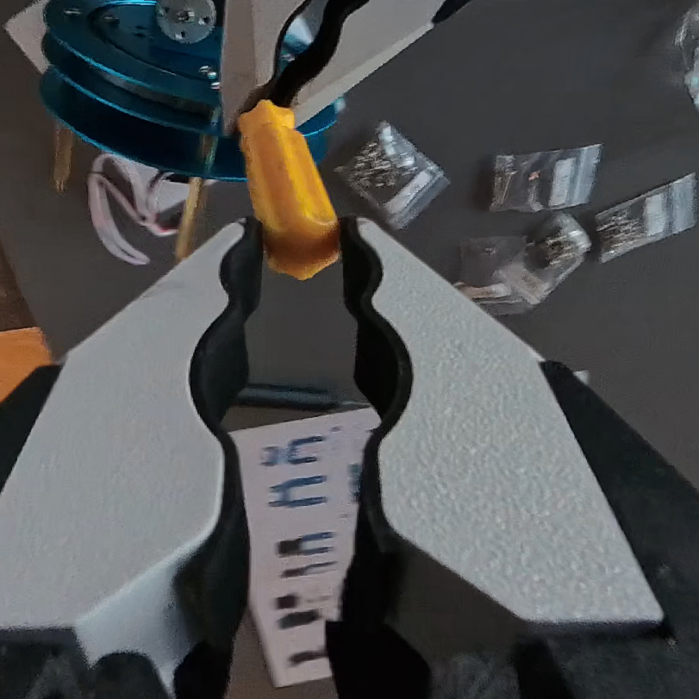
closer one? the yellow handle @ [286, 205] / the spot at pixel [608, 76] The yellow handle @ [286, 205].
Need depth of the blue discs @ [111, 71] from the camera. About 22.1 cm.
What's the depth to the spot at pixel [177, 307]? About 10.5 cm.
I'm trying to figure out if the spot at pixel [142, 514] or the spot at pixel [178, 209] is closer to the camera. Which? The spot at pixel [142, 514].
please estimate depth for the spot at pixel [627, 174] About 42.3 cm.
From the camera's point of view, is the spot at pixel [116, 572] more than 3 cm away? Yes.
